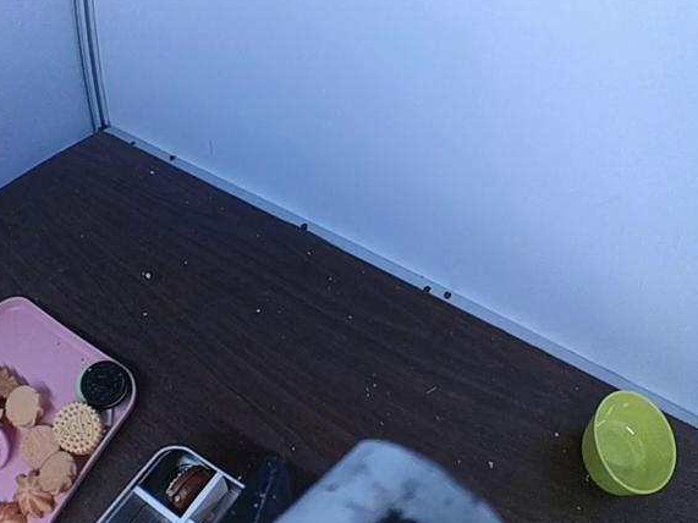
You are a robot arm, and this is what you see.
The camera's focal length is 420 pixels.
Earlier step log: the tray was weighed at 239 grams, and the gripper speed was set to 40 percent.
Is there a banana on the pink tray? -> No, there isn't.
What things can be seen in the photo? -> A green cup-like bowl, a pink tray of cookies, and a divided container sit on a dark wooden surface beside pale panels.
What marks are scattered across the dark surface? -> Small pale specks, like crumbs, are scattered across it.
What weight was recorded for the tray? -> 239 grams
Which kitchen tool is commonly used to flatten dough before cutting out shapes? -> A rolling pin
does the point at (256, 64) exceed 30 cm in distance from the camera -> Yes
